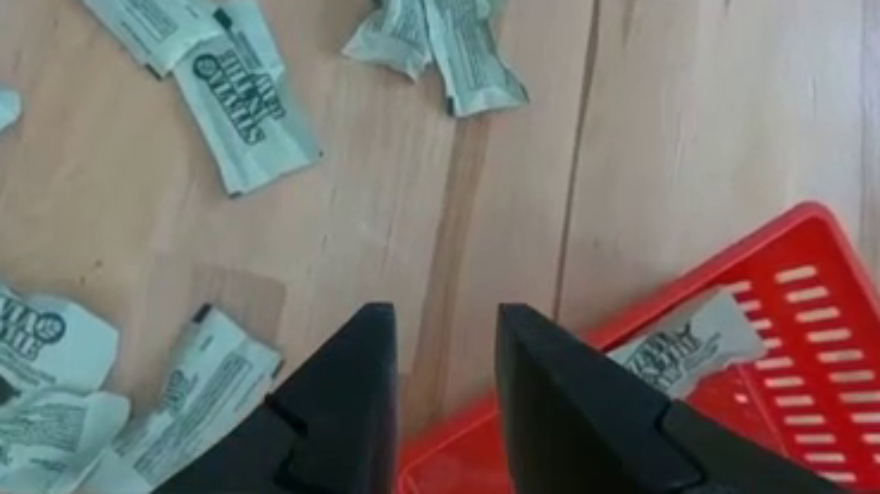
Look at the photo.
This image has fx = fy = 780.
I need to point straight at the small red slotted plastic basket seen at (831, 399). How much left/right, how much up/down, in centimeters? Just the number. Positive means right and up. [12.9, -8.6]
How far in front of the tool tip does the small red slotted plastic basket sit along the gripper's axis, ignoring sideways offset, in centimeters? Just the number. 11.3
